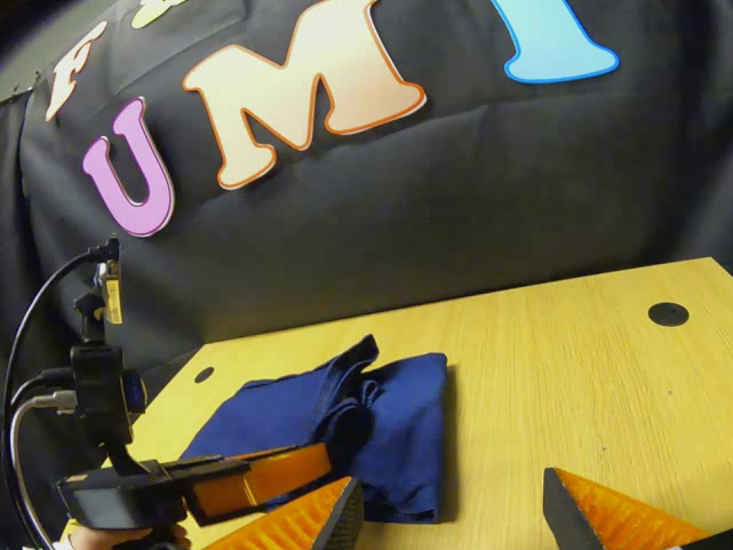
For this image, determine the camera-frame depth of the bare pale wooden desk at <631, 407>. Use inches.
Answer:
10.6 inches
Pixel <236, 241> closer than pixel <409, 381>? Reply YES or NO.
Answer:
NO
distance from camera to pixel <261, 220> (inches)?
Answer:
23.9 inches
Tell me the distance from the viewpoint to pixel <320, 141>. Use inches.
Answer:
20.1 inches
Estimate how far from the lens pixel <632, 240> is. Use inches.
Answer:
18.3 inches
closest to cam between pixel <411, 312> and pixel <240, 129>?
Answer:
Pixel <240, 129>
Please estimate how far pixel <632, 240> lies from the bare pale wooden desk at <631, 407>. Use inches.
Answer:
13.1 inches
